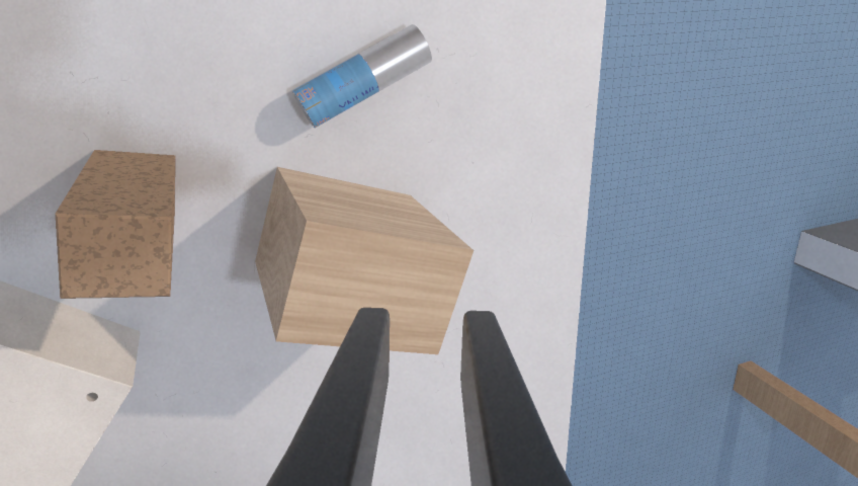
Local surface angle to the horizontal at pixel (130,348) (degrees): 90
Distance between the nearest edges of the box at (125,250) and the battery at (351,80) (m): 0.06
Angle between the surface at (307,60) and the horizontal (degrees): 0
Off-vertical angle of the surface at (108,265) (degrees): 90
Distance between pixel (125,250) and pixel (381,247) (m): 0.10
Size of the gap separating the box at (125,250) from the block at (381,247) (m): 0.04
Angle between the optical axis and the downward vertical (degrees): 31
